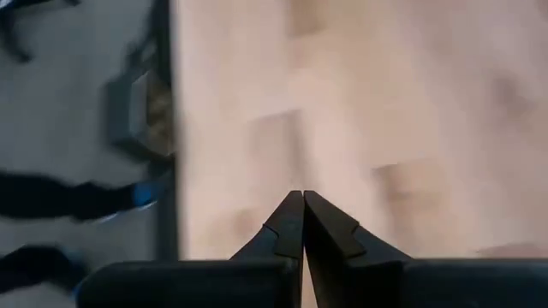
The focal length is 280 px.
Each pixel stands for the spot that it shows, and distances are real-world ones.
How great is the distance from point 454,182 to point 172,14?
276mm

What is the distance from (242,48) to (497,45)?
204 mm

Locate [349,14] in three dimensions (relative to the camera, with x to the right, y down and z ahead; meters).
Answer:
(0.061, -0.122, 0.240)

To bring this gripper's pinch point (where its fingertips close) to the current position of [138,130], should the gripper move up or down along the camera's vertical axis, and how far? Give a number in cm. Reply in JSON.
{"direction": "up", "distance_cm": 3.2}

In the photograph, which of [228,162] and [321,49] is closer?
[228,162]

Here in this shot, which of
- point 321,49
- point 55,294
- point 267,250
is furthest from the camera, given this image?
point 55,294

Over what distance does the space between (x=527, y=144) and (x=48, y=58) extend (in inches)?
73.65

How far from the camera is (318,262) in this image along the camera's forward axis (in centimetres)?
8.0

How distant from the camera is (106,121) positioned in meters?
0.16

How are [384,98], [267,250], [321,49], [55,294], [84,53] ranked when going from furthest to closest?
[84,53] > [55,294] > [321,49] > [384,98] > [267,250]

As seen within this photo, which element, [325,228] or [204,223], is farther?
[204,223]

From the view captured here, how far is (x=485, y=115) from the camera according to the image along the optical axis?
19.7 cm

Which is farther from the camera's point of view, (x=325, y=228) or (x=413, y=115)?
(x=413, y=115)

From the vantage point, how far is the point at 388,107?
0.676 feet

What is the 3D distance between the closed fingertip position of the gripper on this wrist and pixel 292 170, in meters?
0.09

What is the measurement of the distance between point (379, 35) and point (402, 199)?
137 mm

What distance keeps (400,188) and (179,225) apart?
0.497 feet

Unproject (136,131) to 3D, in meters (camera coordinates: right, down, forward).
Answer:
(-0.082, -0.013, 0.159)

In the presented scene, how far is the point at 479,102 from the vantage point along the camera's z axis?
201mm

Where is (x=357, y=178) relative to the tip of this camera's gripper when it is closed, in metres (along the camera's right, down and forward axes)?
(0.042, -0.002, 0.081)

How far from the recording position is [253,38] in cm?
24.1

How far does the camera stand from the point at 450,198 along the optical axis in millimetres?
180

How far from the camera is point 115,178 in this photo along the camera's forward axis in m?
1.11

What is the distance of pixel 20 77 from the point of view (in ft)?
4.49

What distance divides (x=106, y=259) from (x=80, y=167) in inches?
17.02

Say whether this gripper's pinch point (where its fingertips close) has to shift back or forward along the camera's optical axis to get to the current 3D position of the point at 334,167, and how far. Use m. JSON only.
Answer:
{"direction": "forward", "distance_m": 0.085}

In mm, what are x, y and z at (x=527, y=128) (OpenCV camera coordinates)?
(171, -18, 191)
